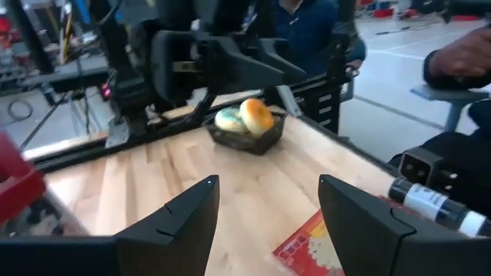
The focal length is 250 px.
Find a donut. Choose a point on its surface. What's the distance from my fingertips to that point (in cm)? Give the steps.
Where the fingertips would meet: at (270, 183), depth ≈ 11.0 cm
Donut: at (256, 115), depth ≈ 47.7 cm
Forward = object depth - fingertip depth = 47.7 - 11.0 = 36.7 cm
Right of the fingertips ≈ 0.7 cm
Down from the fingertips ≈ -6.7 cm
Distance = √(forward² + right² + down²) = √(36.7² + 0.7² + (-6.7)²) = 37.3 cm
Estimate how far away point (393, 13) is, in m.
5.948
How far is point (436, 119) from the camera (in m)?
2.249
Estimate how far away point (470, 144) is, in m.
0.688
